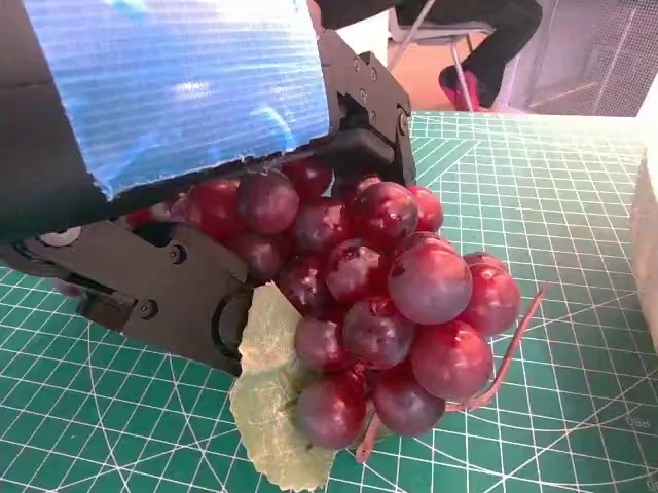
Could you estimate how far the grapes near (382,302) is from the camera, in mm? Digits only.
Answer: 95
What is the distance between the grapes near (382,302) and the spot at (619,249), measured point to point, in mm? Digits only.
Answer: 146
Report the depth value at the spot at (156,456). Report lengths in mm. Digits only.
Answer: 122
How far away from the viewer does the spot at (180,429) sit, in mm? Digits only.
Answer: 128
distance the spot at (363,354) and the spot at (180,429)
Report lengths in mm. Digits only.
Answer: 73
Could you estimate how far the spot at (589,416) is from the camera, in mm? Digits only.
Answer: 123
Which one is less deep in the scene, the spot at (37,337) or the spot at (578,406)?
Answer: spot at (578,406)
